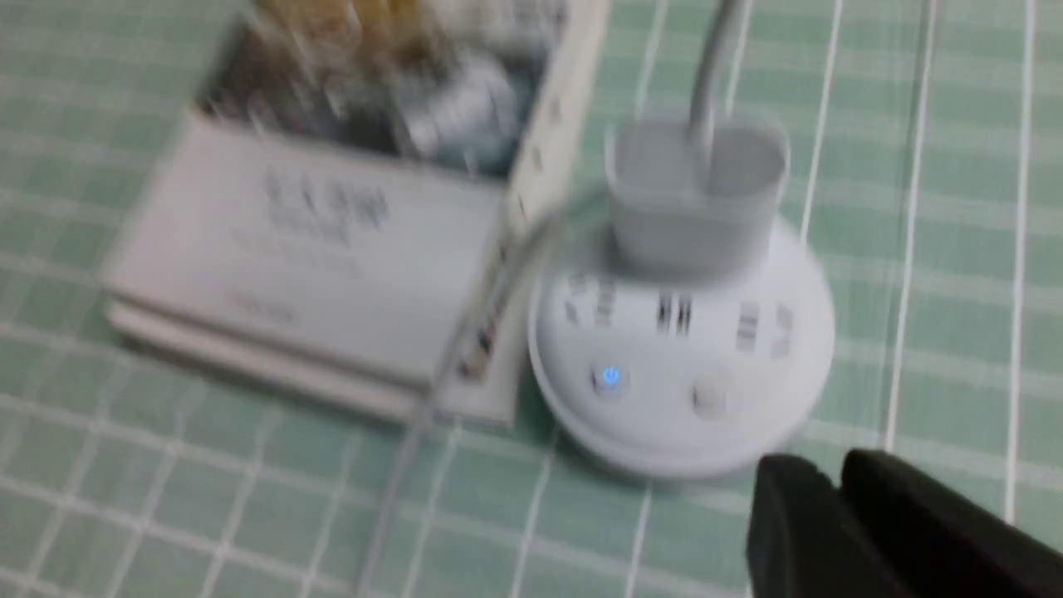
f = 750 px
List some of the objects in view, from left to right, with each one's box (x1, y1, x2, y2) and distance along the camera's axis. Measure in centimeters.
- white book: [105, 0, 609, 424]; 36.9 cm
- white desk lamp: [528, 0, 835, 478]; 33.5 cm

